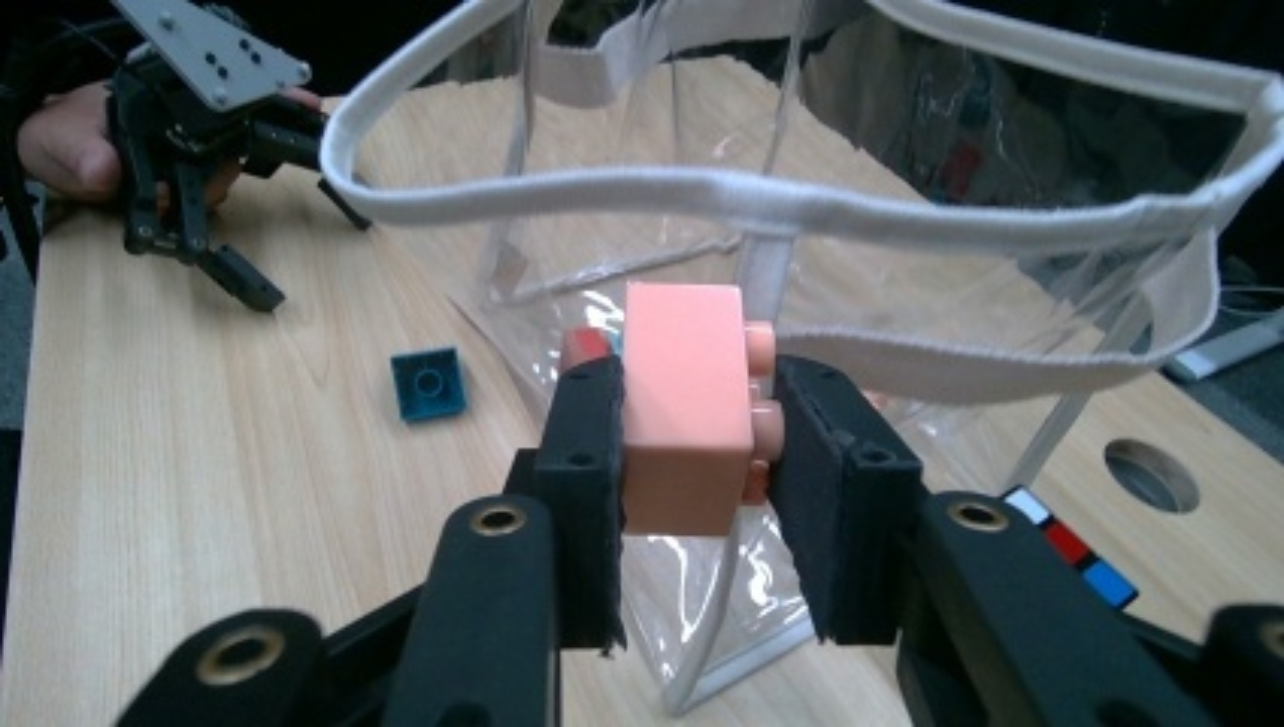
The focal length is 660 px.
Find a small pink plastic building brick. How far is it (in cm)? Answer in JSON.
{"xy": [701, 428], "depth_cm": 9.3}
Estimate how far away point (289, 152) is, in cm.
39.0
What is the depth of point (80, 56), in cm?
33.9
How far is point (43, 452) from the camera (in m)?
0.294
